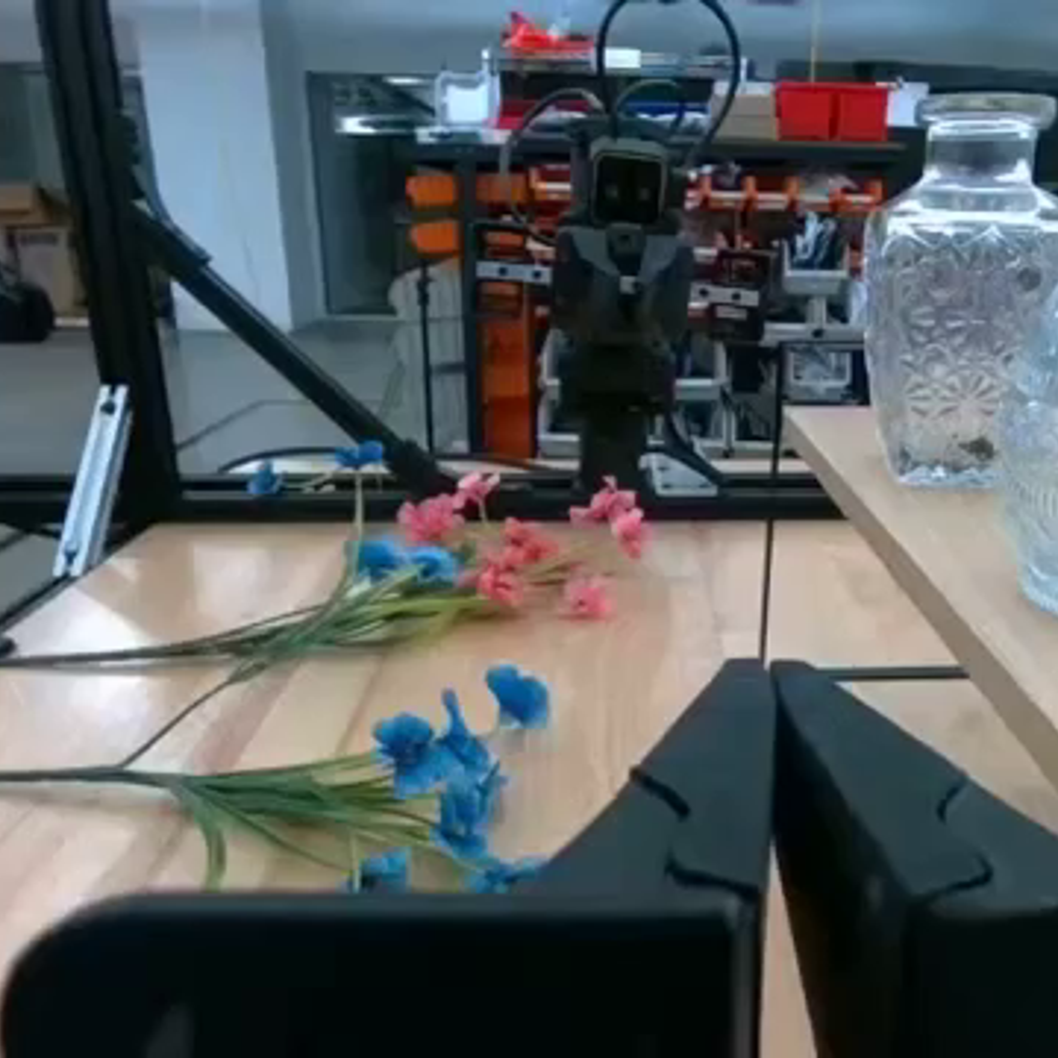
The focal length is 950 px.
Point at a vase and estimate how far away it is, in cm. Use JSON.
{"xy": [974, 239], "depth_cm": 29.9}
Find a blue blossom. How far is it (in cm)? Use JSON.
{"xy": [412, 750], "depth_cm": 37.1}
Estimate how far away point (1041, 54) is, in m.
4.55
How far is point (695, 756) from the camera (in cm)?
7.8
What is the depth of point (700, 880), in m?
0.06
